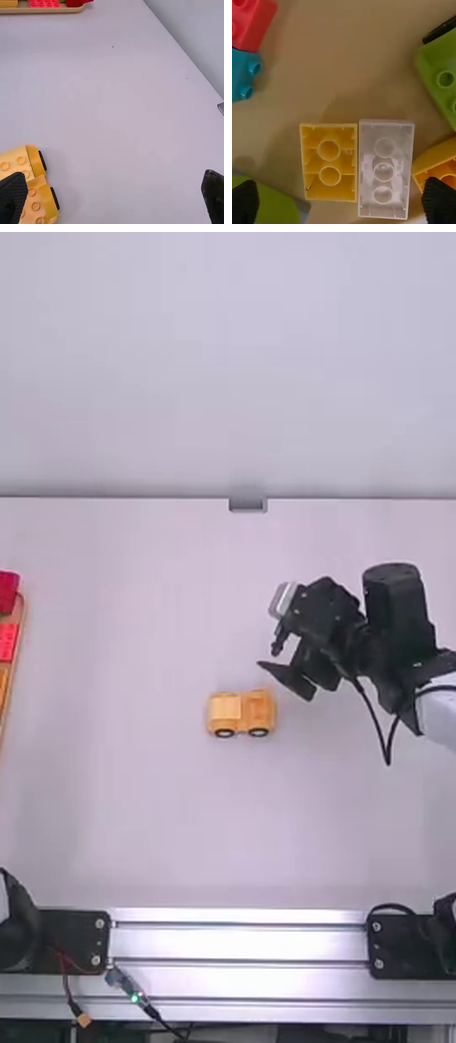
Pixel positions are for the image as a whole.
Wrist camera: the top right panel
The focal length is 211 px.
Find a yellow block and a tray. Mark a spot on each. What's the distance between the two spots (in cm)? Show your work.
Yellow block: at (314, 168), depth ≈ 12.7 cm
Tray: at (346, 48), depth ≈ 12.9 cm
Gap across the image ≈ 7.6 cm
Depth gap = 12.9 − 12.7 = 0.2 cm
Straight-line distance = √(gap across the image² + depth gap²) = √(7.6² + 0.2²) = 7.6 cm
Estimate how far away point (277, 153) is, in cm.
15.1
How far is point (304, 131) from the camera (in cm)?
12.2
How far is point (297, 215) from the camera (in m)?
0.127
